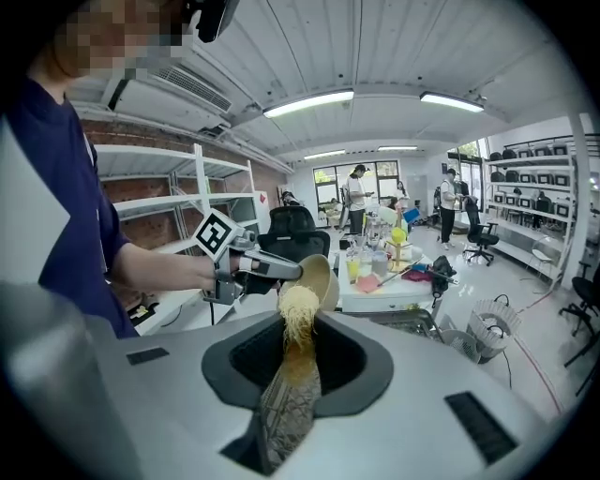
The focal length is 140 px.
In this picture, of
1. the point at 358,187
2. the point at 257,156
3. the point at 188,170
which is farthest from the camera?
the point at 257,156

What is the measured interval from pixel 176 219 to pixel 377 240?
208.5cm

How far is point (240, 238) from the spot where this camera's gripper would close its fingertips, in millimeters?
179

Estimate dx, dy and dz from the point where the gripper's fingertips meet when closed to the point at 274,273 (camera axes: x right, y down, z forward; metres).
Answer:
(-0.038, 0.002, 0.122)

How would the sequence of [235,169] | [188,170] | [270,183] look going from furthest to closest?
[270,183]
[235,169]
[188,170]

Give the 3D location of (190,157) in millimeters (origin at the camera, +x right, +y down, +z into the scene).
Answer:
(-1057, -787, 1040)

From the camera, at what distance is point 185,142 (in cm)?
143.0

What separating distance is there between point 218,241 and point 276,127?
10.288ft

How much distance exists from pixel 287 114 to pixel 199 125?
4.873 feet

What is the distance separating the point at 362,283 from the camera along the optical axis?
2.037 feet

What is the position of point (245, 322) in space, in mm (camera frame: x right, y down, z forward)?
(-34, 50, 75)

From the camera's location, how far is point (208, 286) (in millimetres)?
220

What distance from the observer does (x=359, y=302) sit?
1.925 ft

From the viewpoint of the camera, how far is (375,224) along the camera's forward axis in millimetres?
2169

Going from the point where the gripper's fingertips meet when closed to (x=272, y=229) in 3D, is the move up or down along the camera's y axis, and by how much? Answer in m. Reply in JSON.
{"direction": "up", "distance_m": 0.126}

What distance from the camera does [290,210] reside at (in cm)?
85.4

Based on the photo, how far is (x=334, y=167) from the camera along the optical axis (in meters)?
4.155

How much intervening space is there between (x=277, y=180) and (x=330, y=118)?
2486mm

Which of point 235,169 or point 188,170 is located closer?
point 188,170

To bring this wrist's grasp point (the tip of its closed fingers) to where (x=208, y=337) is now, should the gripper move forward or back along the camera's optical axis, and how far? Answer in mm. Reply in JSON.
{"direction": "back", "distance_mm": 52}

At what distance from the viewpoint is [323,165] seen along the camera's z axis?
4227mm

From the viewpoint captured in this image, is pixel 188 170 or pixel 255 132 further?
pixel 255 132

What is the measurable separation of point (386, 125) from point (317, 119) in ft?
5.431

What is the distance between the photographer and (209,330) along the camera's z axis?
2.38 inches

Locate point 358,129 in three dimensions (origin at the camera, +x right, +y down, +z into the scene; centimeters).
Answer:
(136.0, -262.3, 273.5)

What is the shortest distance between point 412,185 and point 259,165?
4971mm
